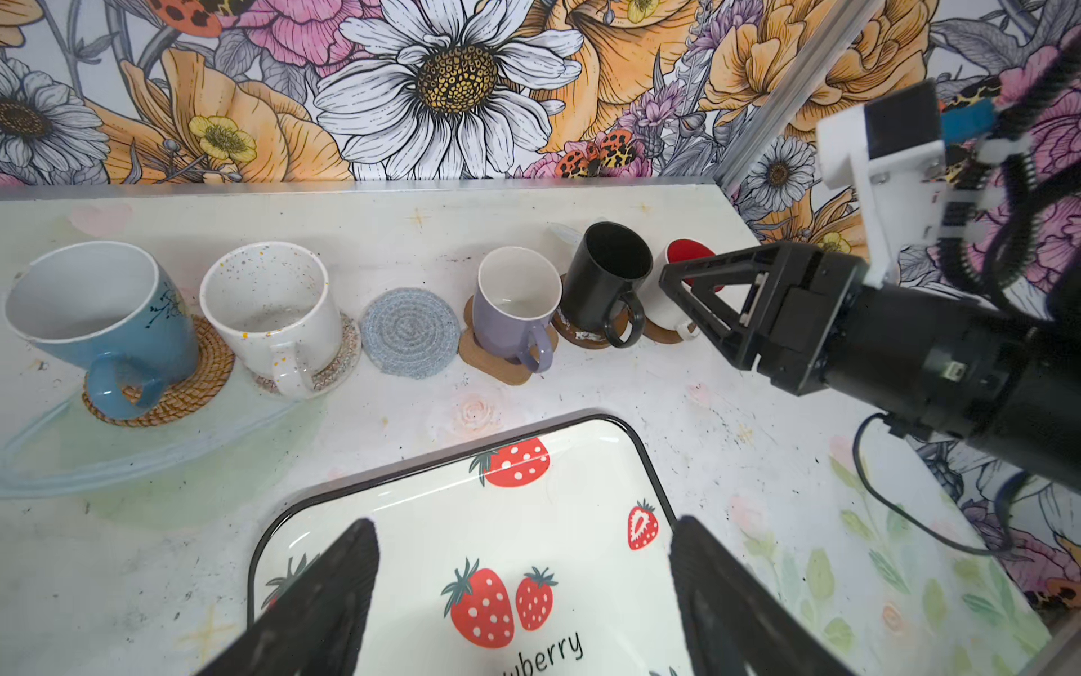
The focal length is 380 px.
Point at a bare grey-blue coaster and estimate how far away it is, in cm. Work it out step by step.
Pixel: (410, 331)
Edges: (360, 325), (459, 339)
Size in pixels = √((459 - 360)² + (339 - 325)²) = 100 px
Actual size ≈ 10.8 cm
Distance = focal length × actual size / size in pixels = 380 × 10.8 / 100 = 41.0 cm
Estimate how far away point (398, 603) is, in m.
0.300
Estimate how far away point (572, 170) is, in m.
0.670
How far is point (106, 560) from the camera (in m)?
0.277
